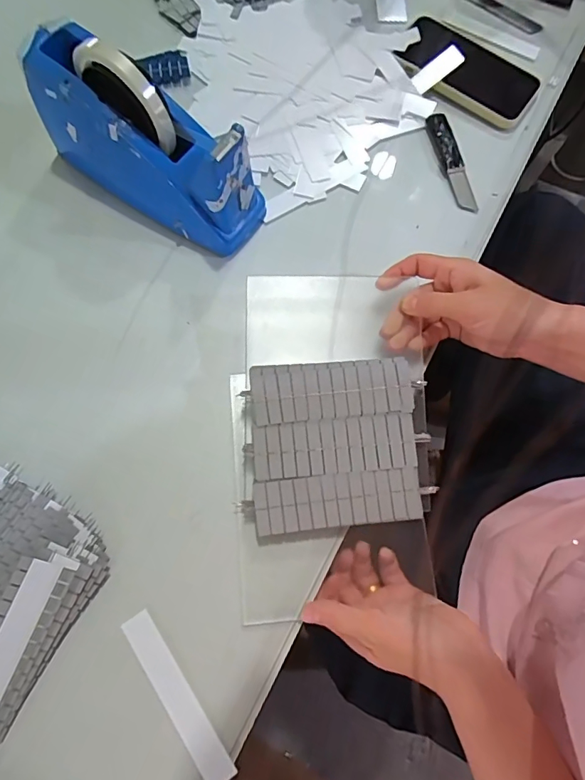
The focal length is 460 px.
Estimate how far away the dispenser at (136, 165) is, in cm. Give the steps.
Edge pixels: (20, 61), (264, 215)
Actual span parallel to the image plane ≈ 25.2 cm
Span in the image = sqrt((264 - 20)^2 + (215 - 61)^2) = 289 px
Depth = focal length * actual span / span in the image = 460 * 25.2 / 289 = 40.1 cm
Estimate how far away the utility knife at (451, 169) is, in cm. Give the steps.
Edge pixels: (433, 114), (470, 212)
Actual span parallel to the image plane ≈ 10.8 cm
Span in the image = sqrt((470 - 433)^2 + (212 - 114)^2) = 105 px
Depth = focal length * actual span / span in the image = 460 * 10.8 / 105 = 47.3 cm
